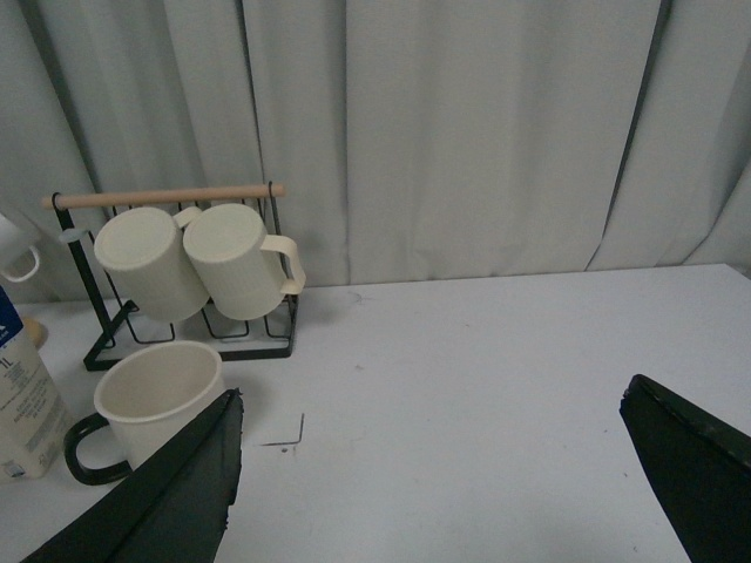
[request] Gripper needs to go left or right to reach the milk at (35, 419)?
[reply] Easy: left.
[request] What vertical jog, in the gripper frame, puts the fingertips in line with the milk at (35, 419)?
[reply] It's 22.0 cm down in the gripper's frame.
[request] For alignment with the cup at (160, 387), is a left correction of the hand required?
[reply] Yes.
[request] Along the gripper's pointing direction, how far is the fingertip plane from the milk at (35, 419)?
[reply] Around 20.3 cm forward.
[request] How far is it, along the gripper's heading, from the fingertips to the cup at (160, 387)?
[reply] The cup at (160, 387) is 23.2 cm ahead.
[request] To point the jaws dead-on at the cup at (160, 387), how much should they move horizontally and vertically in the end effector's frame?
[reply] Move the gripper 19.8 cm left and 21.1 cm down.
